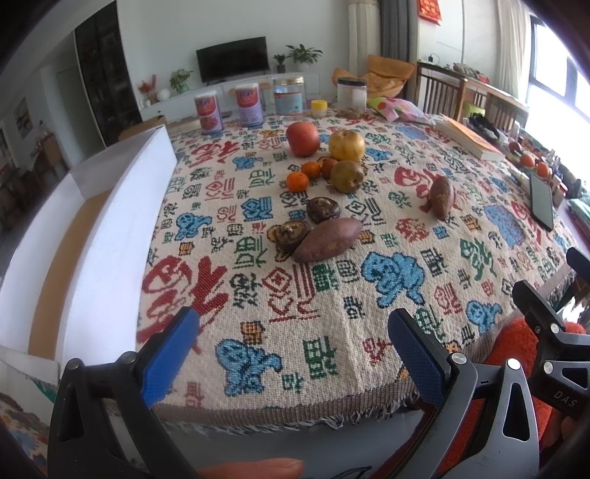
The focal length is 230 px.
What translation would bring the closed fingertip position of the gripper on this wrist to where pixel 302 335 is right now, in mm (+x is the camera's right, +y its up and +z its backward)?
(10, -49, -67)

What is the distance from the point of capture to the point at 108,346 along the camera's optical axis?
145 mm

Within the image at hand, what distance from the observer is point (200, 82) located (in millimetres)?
2209

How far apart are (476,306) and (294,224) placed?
0.777 ft

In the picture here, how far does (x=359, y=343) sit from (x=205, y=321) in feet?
0.495

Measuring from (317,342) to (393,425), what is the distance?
14.0 cm

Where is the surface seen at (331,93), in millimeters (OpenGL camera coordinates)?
(524, 2005, -2516)

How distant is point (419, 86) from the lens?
67.84 inches

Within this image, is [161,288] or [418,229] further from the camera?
[418,229]

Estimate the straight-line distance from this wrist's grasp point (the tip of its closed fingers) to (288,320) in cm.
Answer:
8.7

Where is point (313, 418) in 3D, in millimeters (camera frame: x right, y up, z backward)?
(18, -154, -156)

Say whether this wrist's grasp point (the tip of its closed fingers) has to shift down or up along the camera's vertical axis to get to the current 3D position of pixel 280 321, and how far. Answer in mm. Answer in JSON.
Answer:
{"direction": "down", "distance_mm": 40}

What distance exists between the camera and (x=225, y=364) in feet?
0.595

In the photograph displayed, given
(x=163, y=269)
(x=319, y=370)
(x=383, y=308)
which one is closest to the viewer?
(x=319, y=370)

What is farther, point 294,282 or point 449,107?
point 449,107

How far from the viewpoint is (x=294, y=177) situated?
1.059 ft

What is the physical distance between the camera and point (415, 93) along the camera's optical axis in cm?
184.1

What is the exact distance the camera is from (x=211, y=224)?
305mm

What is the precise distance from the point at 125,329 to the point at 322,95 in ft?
10.416

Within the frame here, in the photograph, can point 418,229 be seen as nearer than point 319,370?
No

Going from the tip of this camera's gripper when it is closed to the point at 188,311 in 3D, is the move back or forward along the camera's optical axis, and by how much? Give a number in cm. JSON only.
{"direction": "back", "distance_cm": 2.9}

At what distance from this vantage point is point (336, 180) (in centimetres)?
31.2

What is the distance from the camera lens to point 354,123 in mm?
540

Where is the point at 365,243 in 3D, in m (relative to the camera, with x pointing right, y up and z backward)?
(0.088, 0.001, -0.262)

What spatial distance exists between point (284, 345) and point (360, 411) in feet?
0.312

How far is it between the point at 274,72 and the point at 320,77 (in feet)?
1.974

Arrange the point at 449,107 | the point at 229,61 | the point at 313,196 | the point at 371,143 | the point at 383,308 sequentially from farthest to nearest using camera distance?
the point at 229,61
the point at 449,107
the point at 371,143
the point at 313,196
the point at 383,308
